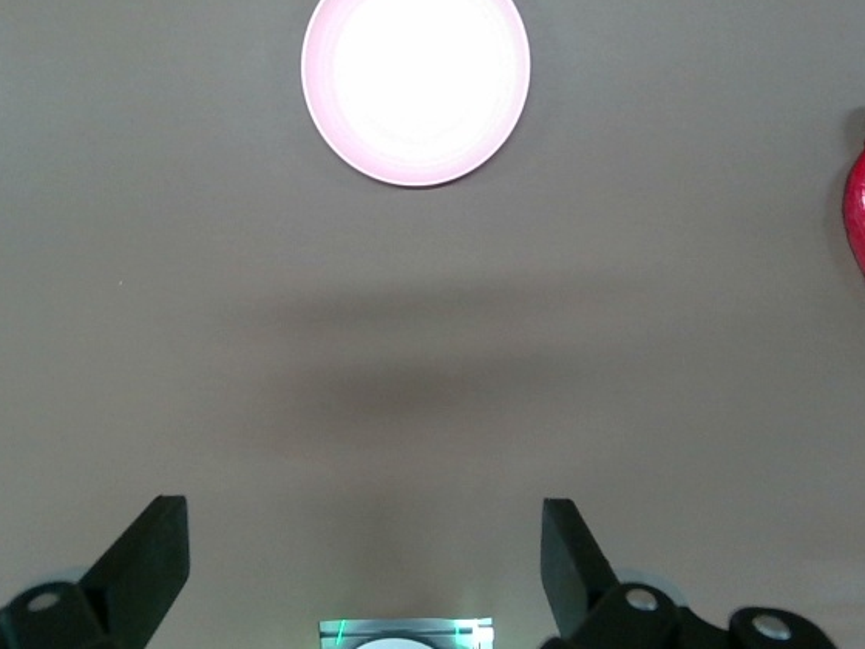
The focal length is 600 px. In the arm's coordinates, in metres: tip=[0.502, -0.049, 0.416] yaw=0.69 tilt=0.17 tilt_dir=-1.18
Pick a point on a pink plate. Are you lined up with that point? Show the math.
Pink plate: pixel (416, 61)
Going straight down, the gripper lands at: (415, 241)
Offset right in the image: about 0.003 m
Offset up in the image: about 0.162 m
Image right, in the arm's axes = (cos(yaw), sin(yaw)) = (cos(0.69), sin(0.69)) = (0.771, 0.637)
Image up, in the arm's axes = (-sin(yaw), cos(yaw)) = (-0.637, 0.771)
Move = offset right * image right + offset up * image up = 0.003 * (0.771, 0.637) + 0.162 * (-0.637, 0.771) = (-0.101, 0.127) m
Target = tip + move = (0.502, -0.049) + (-0.101, 0.127) = (0.401, 0.078) m
Distance to move = sqrt((-0.101)^2 + 0.127^2) = 0.162 m
Lined up (within 0.02 m)? 0.162 >= 0.02, so no
